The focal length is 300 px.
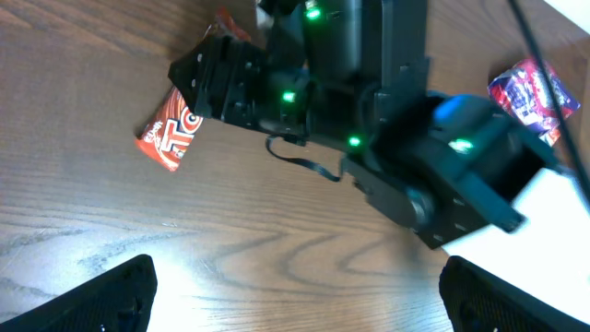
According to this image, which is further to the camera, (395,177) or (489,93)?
(489,93)

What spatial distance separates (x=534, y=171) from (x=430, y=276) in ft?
1.41

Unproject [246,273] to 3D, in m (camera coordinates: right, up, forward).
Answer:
(-0.063, -0.133, 0.371)

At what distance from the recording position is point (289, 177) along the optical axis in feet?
1.28

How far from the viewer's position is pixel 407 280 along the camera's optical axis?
49.8cm

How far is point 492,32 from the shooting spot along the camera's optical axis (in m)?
0.58

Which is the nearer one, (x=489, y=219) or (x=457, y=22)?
(x=489, y=219)

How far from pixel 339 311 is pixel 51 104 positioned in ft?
1.41

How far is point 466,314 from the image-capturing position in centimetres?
8.2

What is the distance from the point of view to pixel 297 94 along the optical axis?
0.22 metres

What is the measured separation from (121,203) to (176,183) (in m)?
0.06

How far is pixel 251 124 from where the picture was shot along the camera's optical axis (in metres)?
0.25

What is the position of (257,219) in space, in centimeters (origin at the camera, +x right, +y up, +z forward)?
(-5.0, -6.7, 37.4)

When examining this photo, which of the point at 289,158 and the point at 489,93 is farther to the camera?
the point at 489,93

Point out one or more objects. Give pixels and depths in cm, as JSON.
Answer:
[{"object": "red snack packet", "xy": [172, 136], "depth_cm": 30.4}]

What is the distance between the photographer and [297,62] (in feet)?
0.82

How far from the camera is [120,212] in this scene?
30.6 centimetres

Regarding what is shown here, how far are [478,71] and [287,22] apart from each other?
1.573 feet
